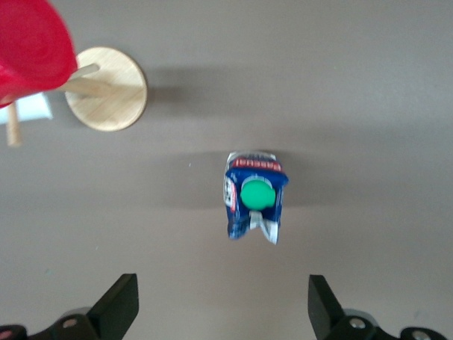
How much should the hand move in the plane perpendicular to the gripper's axis to point right at the green cap seen at (257, 194) in millimeters? Roughly is fine.
Answer: 27 to the right / 38 up
How far to go forward till I'm level with the green cap seen at (257, 194) in millimeters? Roughly is fine.
Answer: 139
